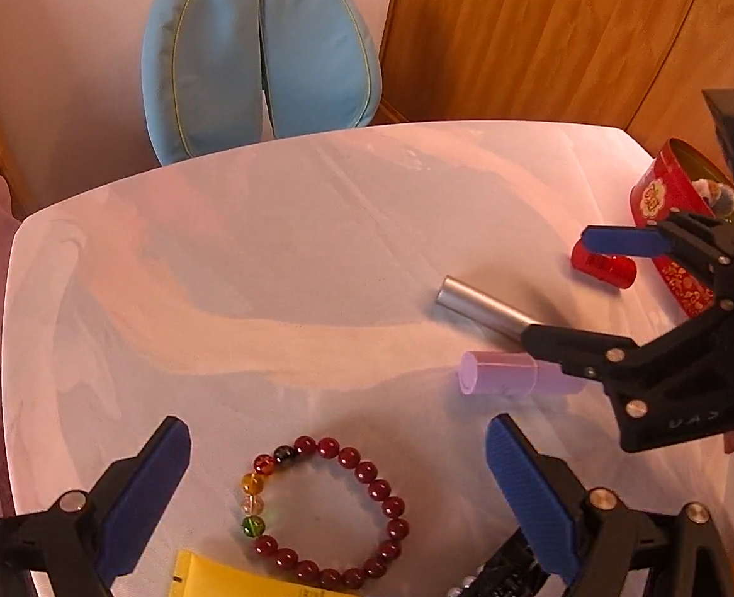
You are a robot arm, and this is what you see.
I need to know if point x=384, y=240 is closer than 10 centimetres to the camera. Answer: no
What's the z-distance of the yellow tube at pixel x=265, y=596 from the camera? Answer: 11.1 centimetres
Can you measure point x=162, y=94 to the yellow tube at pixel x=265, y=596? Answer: 60.7 centimetres
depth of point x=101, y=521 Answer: 5.7 centimetres
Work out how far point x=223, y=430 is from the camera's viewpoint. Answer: 15.9 centimetres
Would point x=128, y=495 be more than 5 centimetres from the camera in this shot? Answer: yes
